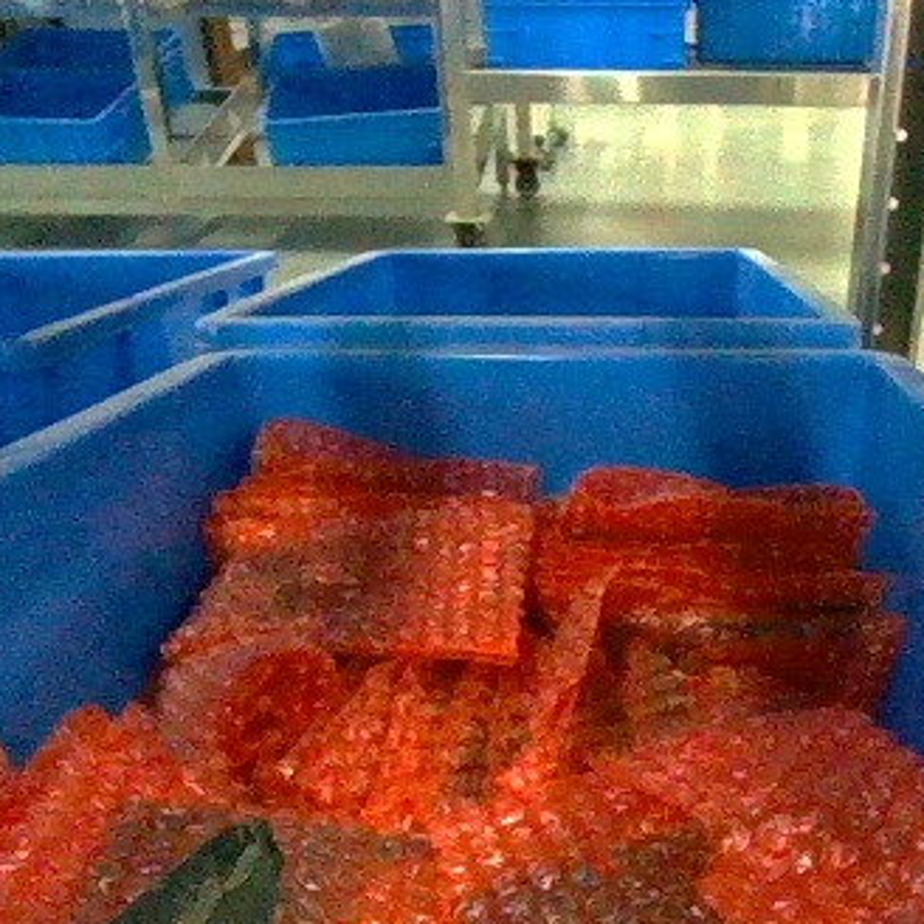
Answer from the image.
Compared with the jaws, is the big blue bin at (4, 595) on the left or the right? left
From the tips of the fingers, how far forward along the approach axis is the big blue bin at (4, 595) (cm)? 23.5
